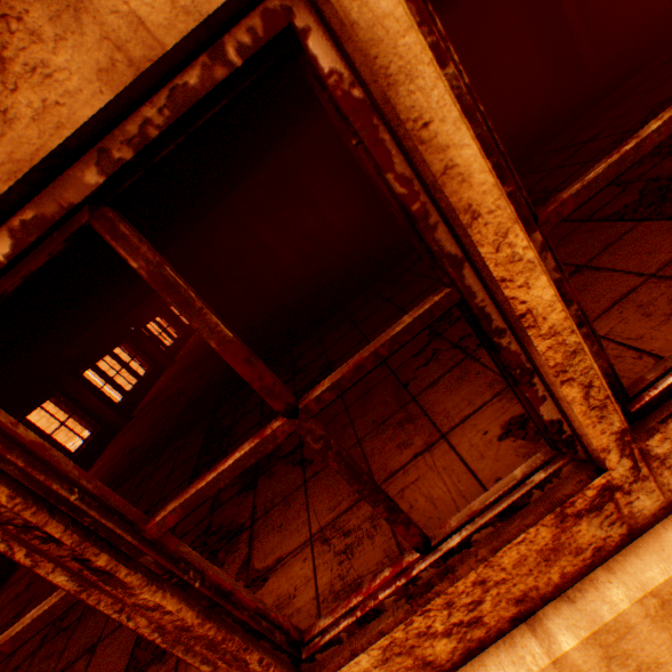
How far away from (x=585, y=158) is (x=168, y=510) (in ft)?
18.2

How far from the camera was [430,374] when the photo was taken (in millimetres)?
2993

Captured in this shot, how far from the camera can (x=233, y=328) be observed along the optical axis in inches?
332

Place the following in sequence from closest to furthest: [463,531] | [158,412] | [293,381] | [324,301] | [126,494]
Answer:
[463,531], [293,381], [126,494], [324,301], [158,412]

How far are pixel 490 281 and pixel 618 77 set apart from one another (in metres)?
8.16

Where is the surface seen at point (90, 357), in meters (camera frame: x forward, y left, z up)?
(12.38, 8.16, -0.72)

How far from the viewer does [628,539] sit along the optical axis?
4.19 ft

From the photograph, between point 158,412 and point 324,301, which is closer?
point 324,301

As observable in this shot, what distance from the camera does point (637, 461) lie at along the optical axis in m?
1.17

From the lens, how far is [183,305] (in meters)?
0.90

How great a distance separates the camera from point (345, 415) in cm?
337

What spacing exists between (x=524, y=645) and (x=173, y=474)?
4.90m

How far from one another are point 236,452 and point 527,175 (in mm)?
5899

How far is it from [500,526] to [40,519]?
1342 millimetres

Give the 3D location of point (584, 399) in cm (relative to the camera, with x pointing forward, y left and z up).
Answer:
(107, -74, -19)

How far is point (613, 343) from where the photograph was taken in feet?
6.77

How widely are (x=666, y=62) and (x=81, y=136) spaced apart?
782 centimetres

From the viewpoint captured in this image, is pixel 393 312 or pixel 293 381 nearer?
pixel 393 312

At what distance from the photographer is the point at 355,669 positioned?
125cm

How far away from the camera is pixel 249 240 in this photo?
7.95 metres

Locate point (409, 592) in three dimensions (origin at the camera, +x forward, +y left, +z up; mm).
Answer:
(1259, -255, -890)

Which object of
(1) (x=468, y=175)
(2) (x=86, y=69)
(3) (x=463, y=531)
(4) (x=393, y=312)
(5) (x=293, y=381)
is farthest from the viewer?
(5) (x=293, y=381)

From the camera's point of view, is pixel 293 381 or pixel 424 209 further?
pixel 293 381
